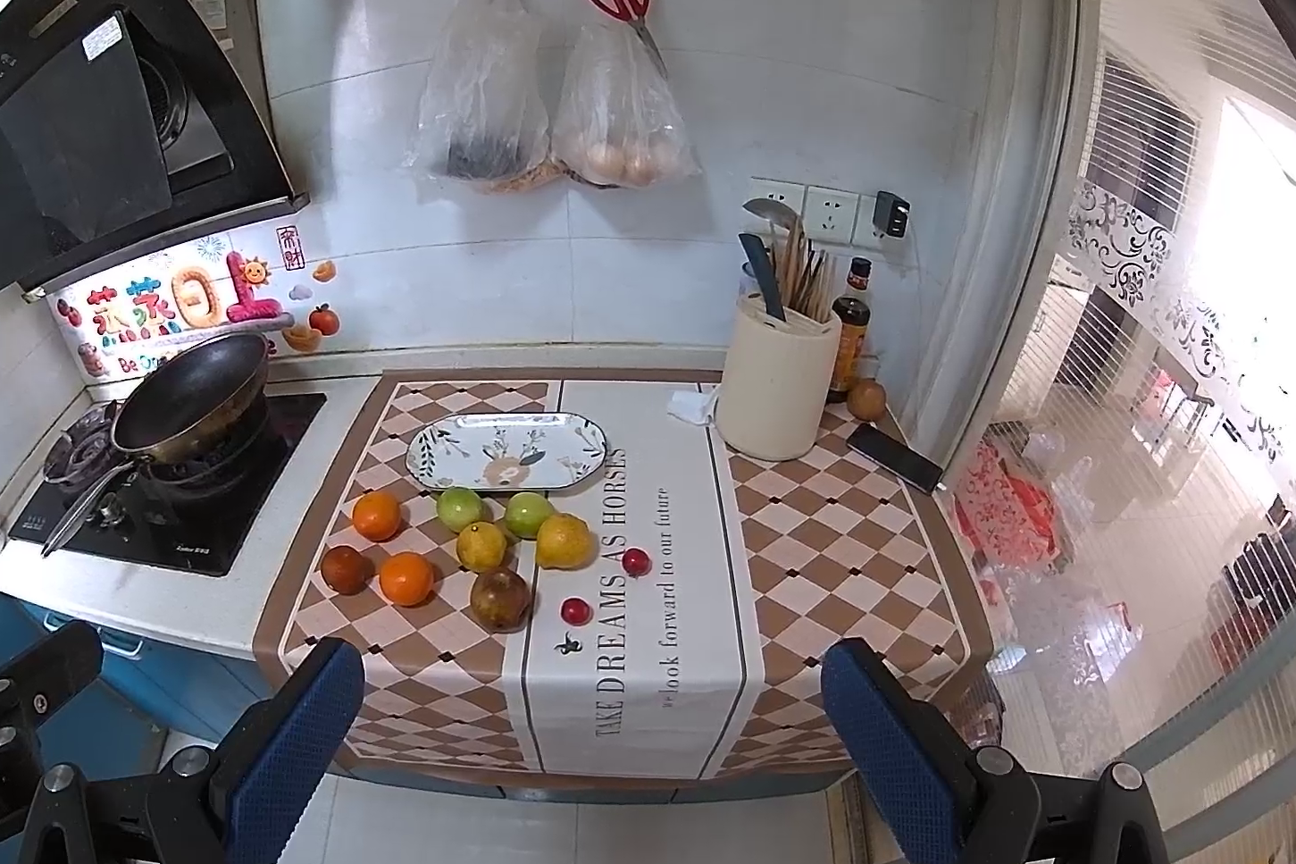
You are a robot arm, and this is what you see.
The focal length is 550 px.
To back away from the phone, should the gripper move toward the right or left side of the image?
Answer:
left
Where should a robot be, left or right of the phone, to push it away from the side edge of the picture it's nearest?
Answer:
right
If you ran np.flipud on the photo, which side would the black pan at (201, 390) appear on, right or left?
Answer:
left
